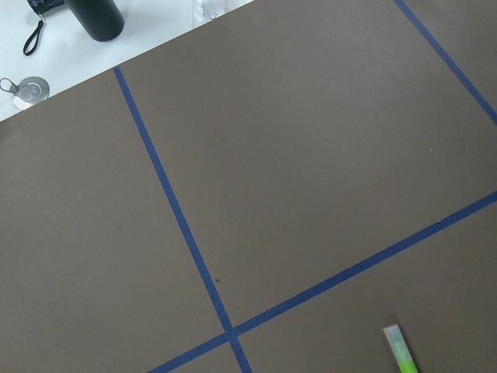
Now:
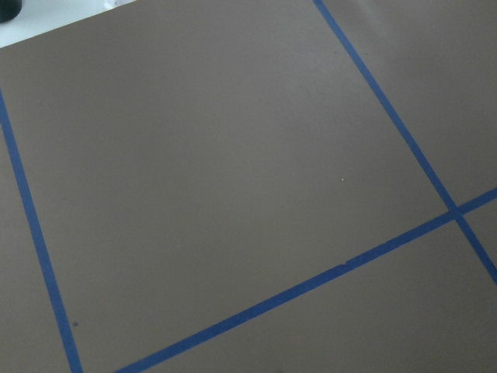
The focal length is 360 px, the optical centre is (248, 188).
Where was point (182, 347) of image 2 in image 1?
[307, 295]
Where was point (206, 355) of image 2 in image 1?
[327, 301]
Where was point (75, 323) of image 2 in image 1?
[217, 280]
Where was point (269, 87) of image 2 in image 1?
[357, 75]
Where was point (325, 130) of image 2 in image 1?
[411, 108]
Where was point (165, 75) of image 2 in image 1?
[264, 73]
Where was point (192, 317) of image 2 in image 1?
[312, 271]
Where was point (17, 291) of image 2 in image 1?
[167, 256]
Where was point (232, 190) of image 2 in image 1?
[334, 165]
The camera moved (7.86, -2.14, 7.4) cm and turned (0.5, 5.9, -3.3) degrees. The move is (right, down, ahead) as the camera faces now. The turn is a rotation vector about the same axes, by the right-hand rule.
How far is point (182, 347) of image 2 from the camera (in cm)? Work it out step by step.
In image 1: (307, 295)
Lens distortion: small
Without the rotation = (307, 295) rotated by (-0.5, -5.9, 3.3) degrees = (263, 299)
Shift in x = 263 - 182 = 81 px
Pixels from centre = 263 - 248 = 15 px
Depth = (focal length · move right - pixels from centre · move ahead) / shift = (360 · 7.86 - 15 · 7.4) / 81 = (2829.6 - 111) / 81 = 2718.6 / 81 = 33.6 cm
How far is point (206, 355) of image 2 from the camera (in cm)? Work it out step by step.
In image 1: (327, 301)
Lens distortion: small
Without the rotation = (327, 301) rotated by (-0.5, -5.9, 3.3) degrees = (282, 306)
Shift in x = 282 - 206 = 76 px
Pixels from centre = 282 - 248 = 34 px
Depth = (focal length · move right - pixels from centre · move ahead) / shift = (360 · 7.86 - 34 · 7.4) / 76 = (2829.6 - 251.6) / 76 = 2578 / 76 = 33.9 cm
